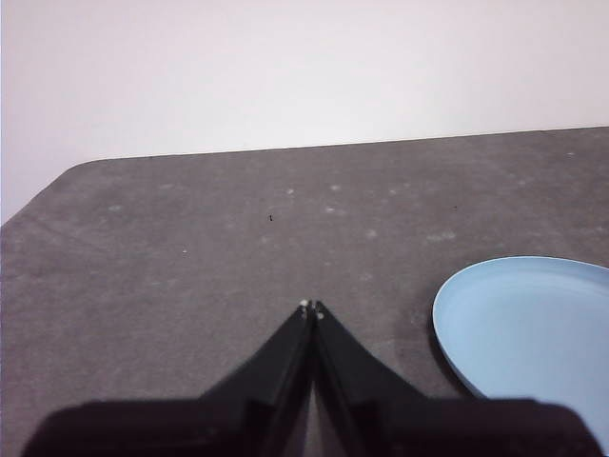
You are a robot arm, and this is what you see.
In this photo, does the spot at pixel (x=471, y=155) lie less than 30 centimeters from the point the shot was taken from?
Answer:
No
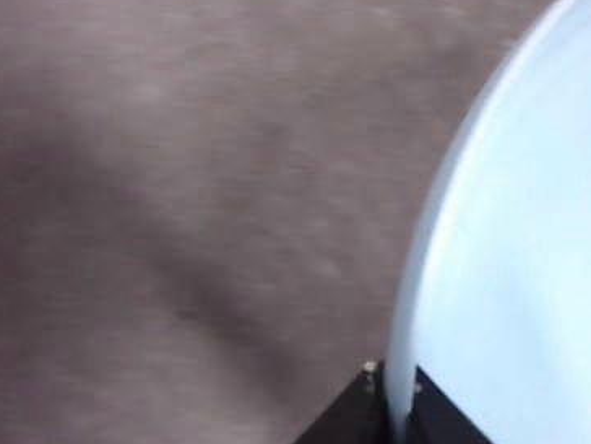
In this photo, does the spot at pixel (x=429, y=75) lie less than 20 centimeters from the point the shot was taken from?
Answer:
No
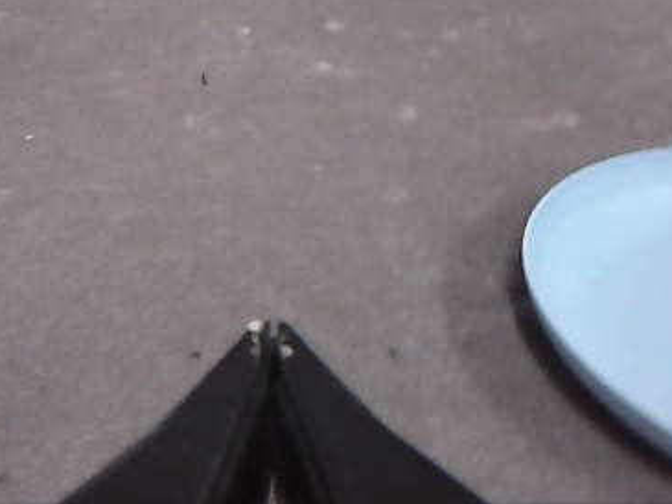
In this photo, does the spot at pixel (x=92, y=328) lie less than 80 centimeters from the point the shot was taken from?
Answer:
Yes
